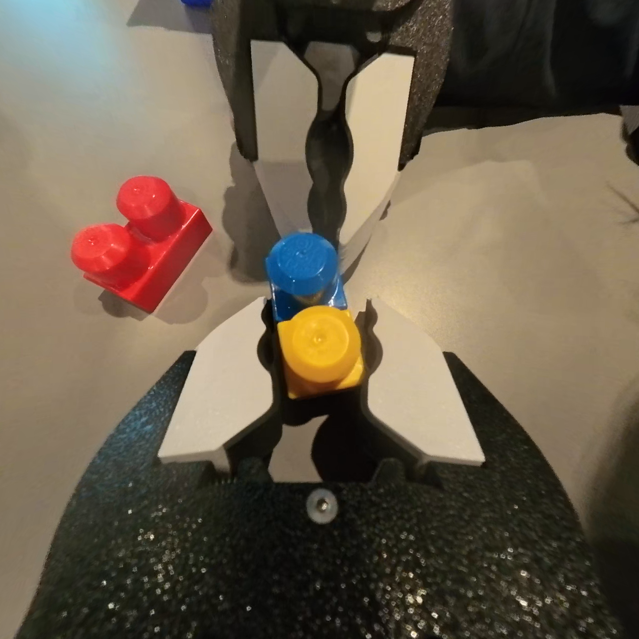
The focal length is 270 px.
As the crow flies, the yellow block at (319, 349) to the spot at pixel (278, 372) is 60 millimetres.
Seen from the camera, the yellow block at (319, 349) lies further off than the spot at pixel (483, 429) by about 21 millimetres.
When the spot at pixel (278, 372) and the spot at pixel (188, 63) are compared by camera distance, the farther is the spot at pixel (188, 63).
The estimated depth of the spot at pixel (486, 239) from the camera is 168 millimetres.
